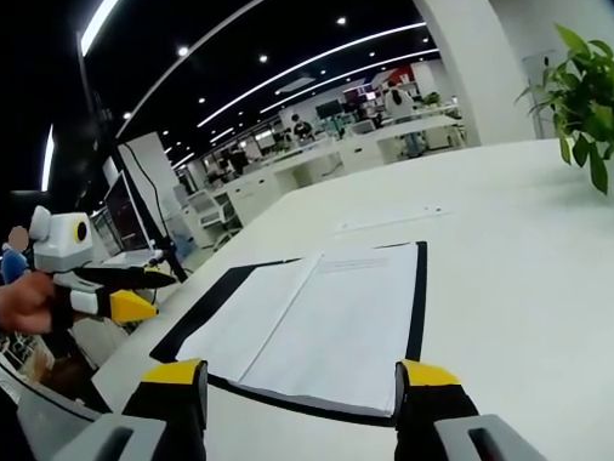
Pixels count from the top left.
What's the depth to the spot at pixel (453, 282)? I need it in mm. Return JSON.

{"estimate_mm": 303}

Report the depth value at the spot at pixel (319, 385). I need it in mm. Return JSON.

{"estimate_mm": 227}

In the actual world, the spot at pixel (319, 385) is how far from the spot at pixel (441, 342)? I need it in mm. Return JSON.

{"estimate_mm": 137}

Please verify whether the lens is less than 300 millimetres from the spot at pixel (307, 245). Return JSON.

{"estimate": false}

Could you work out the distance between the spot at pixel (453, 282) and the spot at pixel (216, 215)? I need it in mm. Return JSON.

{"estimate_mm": 3361}

